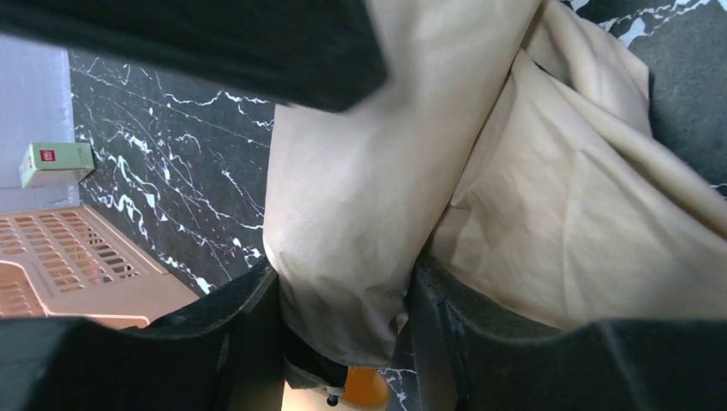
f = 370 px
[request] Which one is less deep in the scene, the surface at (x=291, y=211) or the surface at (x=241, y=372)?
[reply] the surface at (x=241, y=372)
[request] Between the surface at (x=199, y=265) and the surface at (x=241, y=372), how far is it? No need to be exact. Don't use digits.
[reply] twenty-three centimetres
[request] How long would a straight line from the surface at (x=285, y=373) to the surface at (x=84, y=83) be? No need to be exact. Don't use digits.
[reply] forty-six centimetres
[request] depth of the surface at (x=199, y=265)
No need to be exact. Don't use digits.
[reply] twenty-nine centimetres
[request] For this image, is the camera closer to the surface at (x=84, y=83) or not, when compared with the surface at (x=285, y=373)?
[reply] no
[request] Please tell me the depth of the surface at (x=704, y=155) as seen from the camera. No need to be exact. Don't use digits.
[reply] nine centimetres
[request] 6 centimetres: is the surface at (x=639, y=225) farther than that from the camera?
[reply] yes
